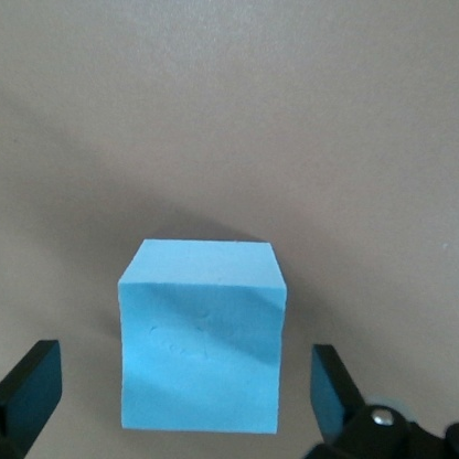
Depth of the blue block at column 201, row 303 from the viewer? It's 0.155 meters away.
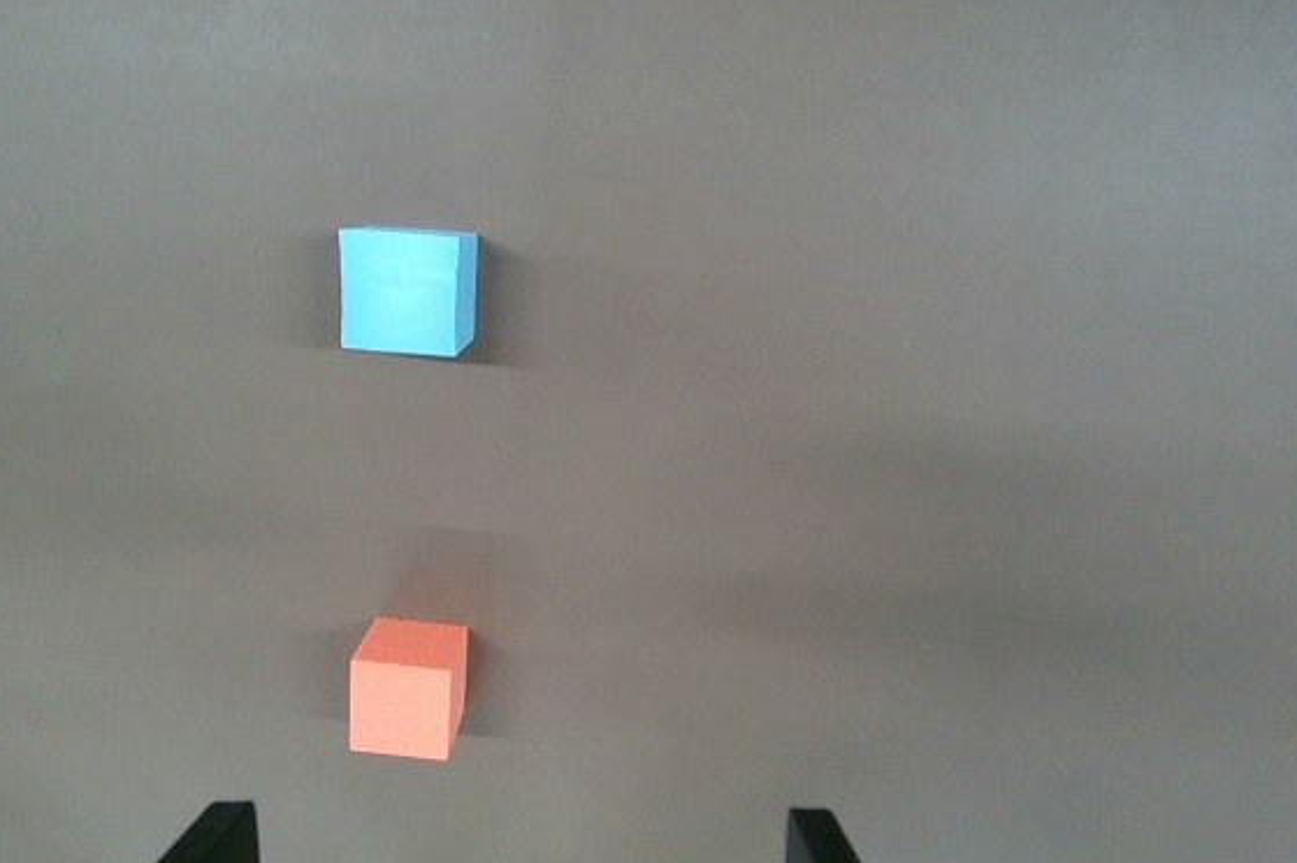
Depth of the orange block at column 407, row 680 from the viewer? It's 0.529 meters away.
